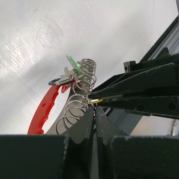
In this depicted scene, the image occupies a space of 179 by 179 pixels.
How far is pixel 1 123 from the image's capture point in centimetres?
26.4

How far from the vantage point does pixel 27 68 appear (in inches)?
10.88

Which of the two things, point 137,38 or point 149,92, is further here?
point 137,38

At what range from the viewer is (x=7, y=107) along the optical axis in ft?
0.872

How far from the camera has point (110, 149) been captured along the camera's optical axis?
32mm

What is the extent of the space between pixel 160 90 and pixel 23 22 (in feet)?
0.824

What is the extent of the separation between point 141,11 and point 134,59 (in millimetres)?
143

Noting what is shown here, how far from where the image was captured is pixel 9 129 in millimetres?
273

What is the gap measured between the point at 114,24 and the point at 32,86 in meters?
0.259

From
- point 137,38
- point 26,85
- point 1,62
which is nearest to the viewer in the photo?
point 1,62

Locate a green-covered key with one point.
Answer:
(74,64)

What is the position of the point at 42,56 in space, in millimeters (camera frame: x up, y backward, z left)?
(65, -289, 91)

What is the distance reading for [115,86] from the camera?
169 mm

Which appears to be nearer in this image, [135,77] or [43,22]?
[135,77]

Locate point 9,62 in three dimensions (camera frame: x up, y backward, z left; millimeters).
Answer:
(46, -259, 138)

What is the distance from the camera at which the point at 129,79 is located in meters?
0.163

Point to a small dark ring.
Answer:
[53,81]

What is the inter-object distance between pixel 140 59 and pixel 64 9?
10.95 inches

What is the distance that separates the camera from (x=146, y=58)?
0.485 m
